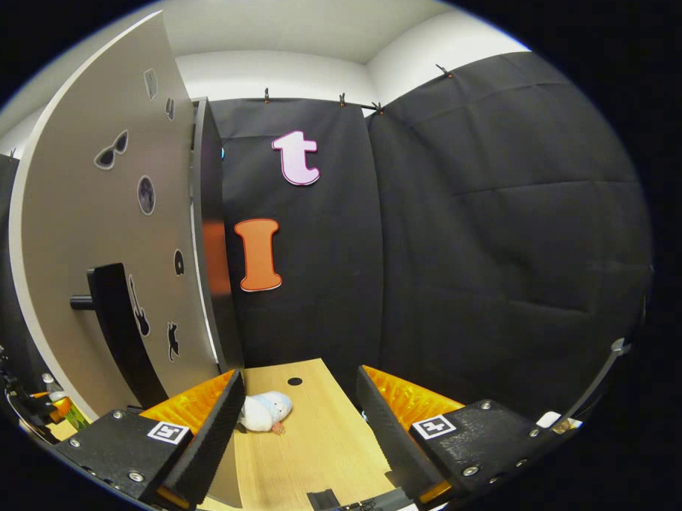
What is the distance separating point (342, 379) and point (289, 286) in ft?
1.981

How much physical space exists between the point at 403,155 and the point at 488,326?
0.789 meters

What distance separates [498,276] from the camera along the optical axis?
0.621 meters

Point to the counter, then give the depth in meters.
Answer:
(308, 444), 0.449 meters

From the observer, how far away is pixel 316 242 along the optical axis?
95.6 centimetres

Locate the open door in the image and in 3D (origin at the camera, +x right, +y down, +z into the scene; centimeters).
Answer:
(115, 251), at (-17.8, -0.6, 12.7)

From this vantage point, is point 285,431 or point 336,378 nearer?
point 285,431

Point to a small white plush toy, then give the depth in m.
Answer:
(263,412), 0.495 m

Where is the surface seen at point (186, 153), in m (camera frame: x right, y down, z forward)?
(-0.256, -0.208, 0.314)

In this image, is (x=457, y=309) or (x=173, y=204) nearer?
(x=173, y=204)

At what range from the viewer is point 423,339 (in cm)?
88.6

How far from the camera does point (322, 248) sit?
3.167ft

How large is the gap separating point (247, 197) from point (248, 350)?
72.3cm

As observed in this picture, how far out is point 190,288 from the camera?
32.1cm

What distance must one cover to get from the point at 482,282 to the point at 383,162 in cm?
70.0

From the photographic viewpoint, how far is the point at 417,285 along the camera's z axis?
91.6 cm

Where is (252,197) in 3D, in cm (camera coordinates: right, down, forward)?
(-32.9, -25.6, 84.0)

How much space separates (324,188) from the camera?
0.958 metres

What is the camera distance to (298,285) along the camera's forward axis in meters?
0.943

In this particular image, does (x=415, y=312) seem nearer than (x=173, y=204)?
No
